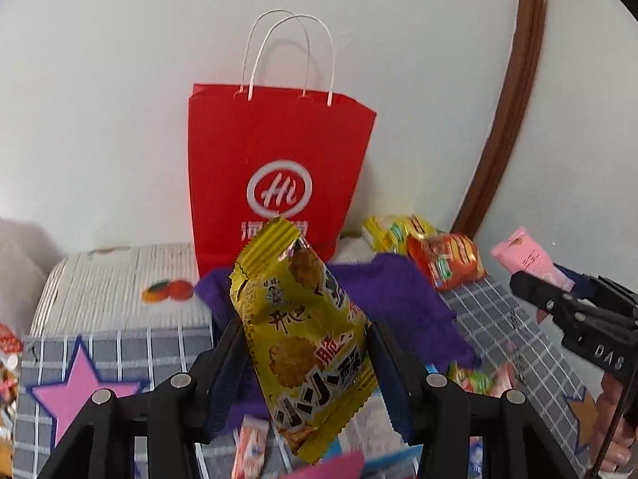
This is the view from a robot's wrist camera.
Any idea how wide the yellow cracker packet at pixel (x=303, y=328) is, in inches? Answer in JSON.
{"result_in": 1.9}
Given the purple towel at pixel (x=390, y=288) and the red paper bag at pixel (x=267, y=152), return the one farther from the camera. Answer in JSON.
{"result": "purple towel"}
